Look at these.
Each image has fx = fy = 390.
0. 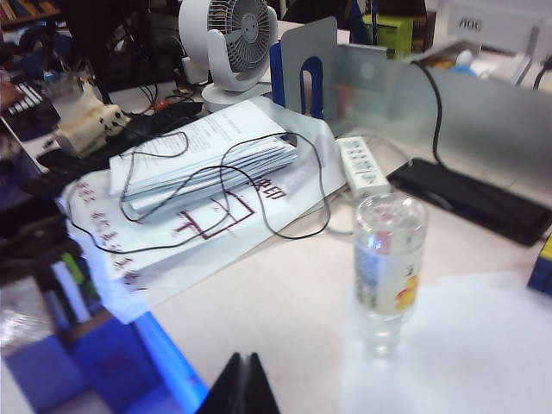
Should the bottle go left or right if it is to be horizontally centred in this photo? left
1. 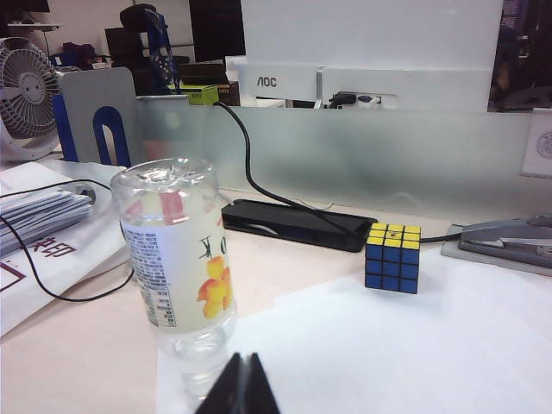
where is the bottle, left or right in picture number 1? left
